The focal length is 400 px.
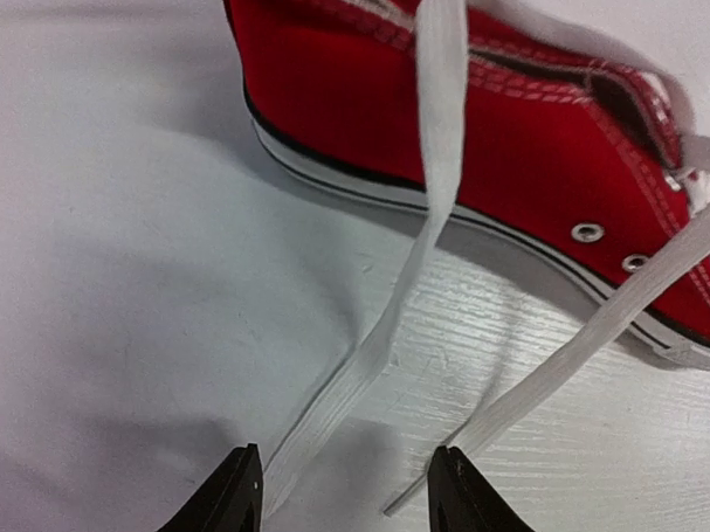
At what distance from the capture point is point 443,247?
123 millimetres

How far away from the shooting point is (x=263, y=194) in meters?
0.121

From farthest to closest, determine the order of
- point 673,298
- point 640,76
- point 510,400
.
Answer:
1. point 510,400
2. point 673,298
3. point 640,76

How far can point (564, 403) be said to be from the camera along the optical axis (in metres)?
0.120

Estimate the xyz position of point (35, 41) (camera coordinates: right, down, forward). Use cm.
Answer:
(-14.9, -10.5, 12.3)

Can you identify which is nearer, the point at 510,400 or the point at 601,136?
the point at 601,136

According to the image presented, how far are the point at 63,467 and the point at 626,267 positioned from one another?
0.636ft

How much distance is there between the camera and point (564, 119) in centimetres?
6.9

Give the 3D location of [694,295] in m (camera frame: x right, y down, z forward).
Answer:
(0.100, 0.009, 0.088)

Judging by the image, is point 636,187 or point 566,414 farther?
point 566,414

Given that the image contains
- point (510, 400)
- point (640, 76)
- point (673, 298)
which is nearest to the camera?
point (640, 76)

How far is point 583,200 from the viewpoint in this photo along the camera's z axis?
8.0 cm

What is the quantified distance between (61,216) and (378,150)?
114 mm

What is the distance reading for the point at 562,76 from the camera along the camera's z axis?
2.62 inches

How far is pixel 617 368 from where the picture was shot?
0.403 ft

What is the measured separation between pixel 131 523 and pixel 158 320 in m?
0.075

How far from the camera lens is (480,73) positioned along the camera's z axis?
0.224 ft

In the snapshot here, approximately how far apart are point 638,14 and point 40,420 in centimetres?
33.5

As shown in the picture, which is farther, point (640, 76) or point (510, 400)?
point (510, 400)

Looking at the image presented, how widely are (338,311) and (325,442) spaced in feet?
0.133

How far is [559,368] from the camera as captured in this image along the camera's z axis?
0.118 metres

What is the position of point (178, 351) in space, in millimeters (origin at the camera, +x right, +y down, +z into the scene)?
(-55, 27, 113)

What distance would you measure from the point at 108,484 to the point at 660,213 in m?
0.183
